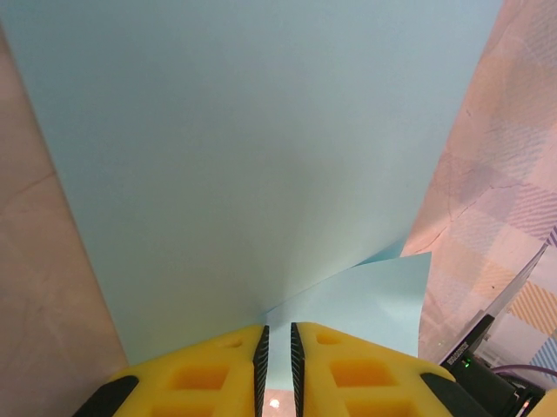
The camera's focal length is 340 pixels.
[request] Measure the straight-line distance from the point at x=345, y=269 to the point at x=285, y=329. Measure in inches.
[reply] 1.0 inches
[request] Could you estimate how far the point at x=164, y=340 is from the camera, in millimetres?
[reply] Depth: 70 millimetres.
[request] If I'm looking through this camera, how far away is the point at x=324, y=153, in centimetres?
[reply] Approximately 7.4 centimetres.
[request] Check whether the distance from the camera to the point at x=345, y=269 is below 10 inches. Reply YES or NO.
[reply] YES.
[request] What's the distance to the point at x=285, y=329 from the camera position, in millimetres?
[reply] The depth is 99 millimetres.
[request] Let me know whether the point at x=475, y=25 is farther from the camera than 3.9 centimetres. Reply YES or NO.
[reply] YES.
